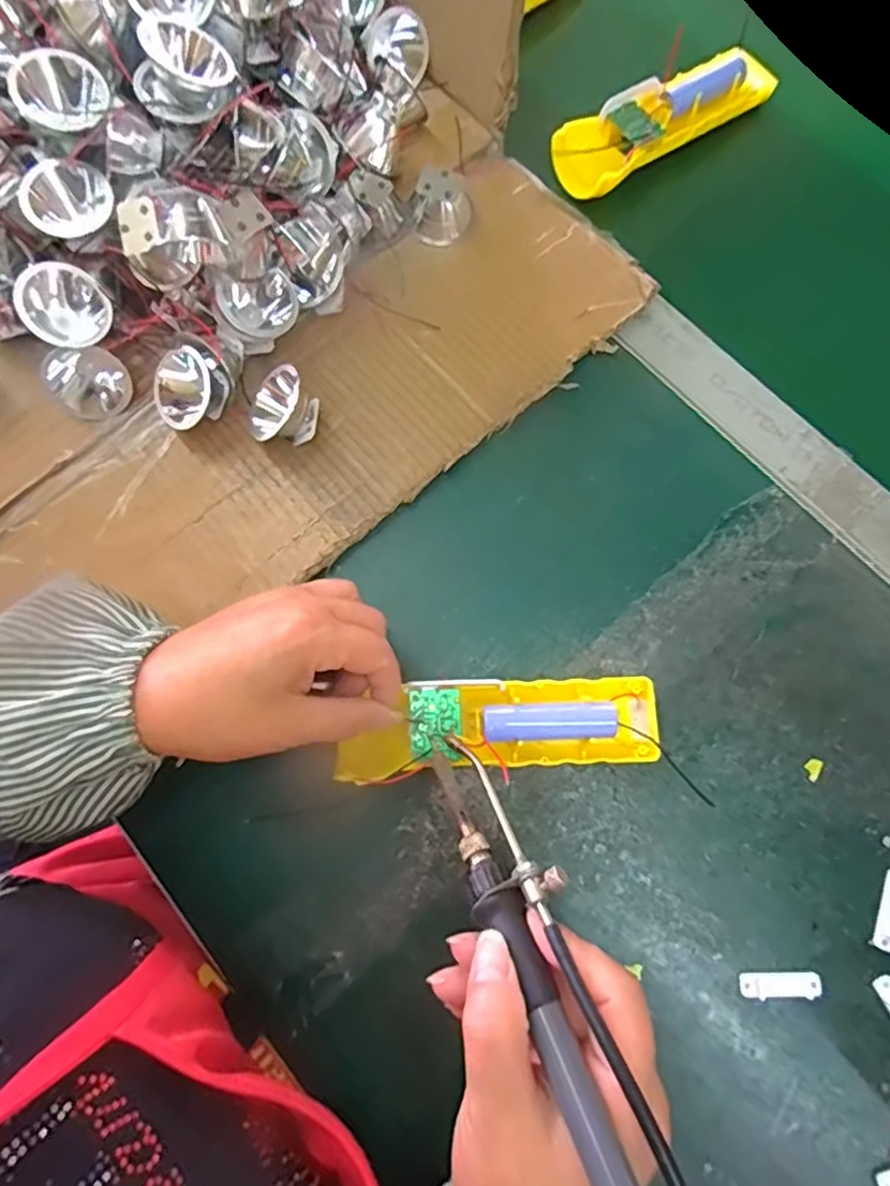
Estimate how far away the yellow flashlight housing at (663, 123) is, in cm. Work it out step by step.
Edge pixels: (555, 178), (758, 60)
Physical size ~ 15.5 cm
Size in the image = sqrt((758 - 555)**2 + (178 - 60)**2) = 235 px
Focal length ~ 630 px
Depth = focal length * physical size / size in the image = 630 * 15.5 / 235 = 41.6 cm
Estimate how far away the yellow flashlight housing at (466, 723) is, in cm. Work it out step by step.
Edge pixels: (337, 746), (658, 729)
Physical size ~ 16.2 cm
Size in the image = sqrt((658 - 337)**2 + (746 - 729)**2) = 321 px
Depth = focal length * physical size / size in the image = 630 * 16.2 / 321 = 31.8 cm
